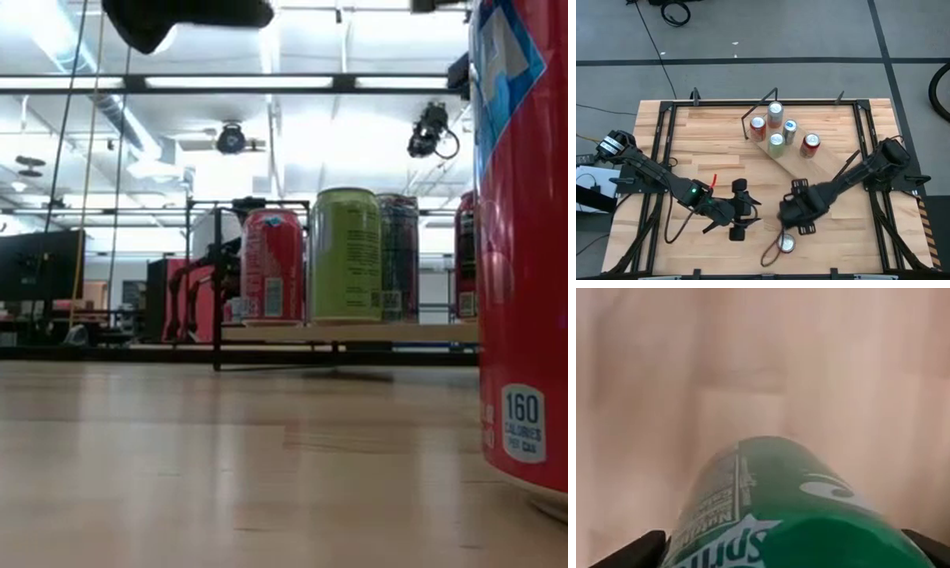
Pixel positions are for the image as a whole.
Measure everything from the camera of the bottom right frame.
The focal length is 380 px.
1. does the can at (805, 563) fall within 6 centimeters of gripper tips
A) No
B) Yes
B)
